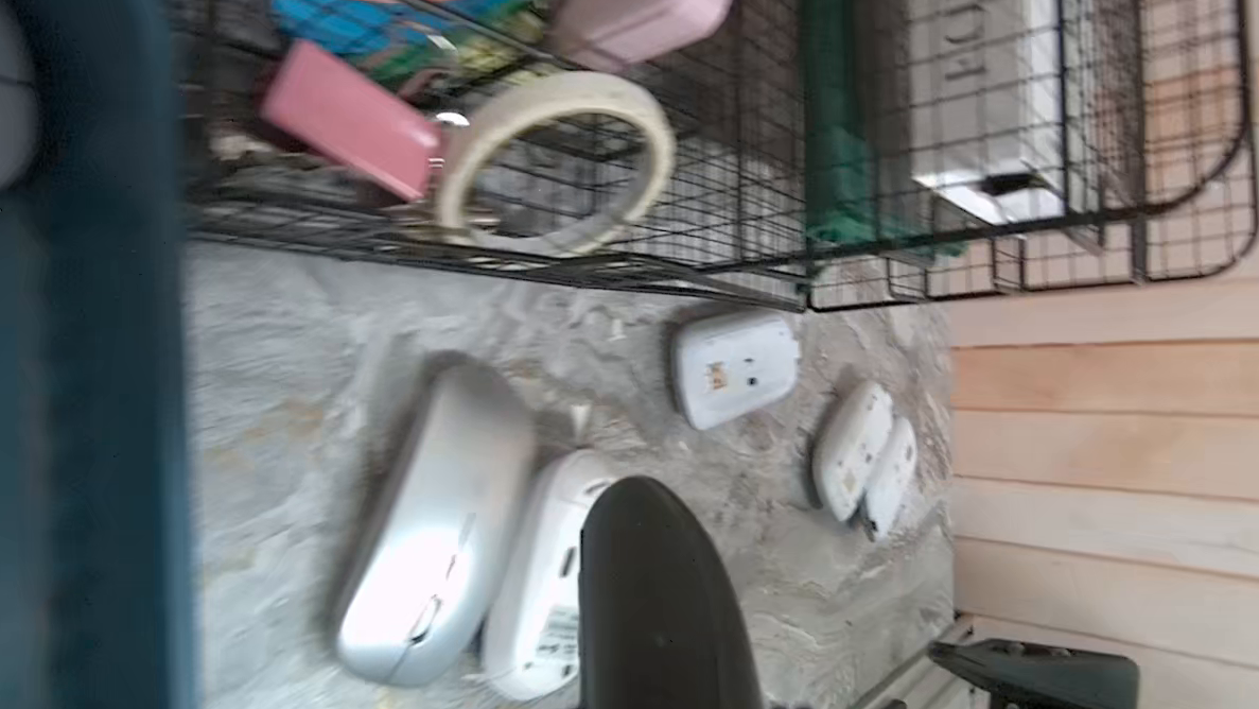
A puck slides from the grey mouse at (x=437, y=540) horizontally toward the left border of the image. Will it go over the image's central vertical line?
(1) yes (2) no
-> 2
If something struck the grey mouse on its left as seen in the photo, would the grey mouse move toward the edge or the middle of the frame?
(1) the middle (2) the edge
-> 1
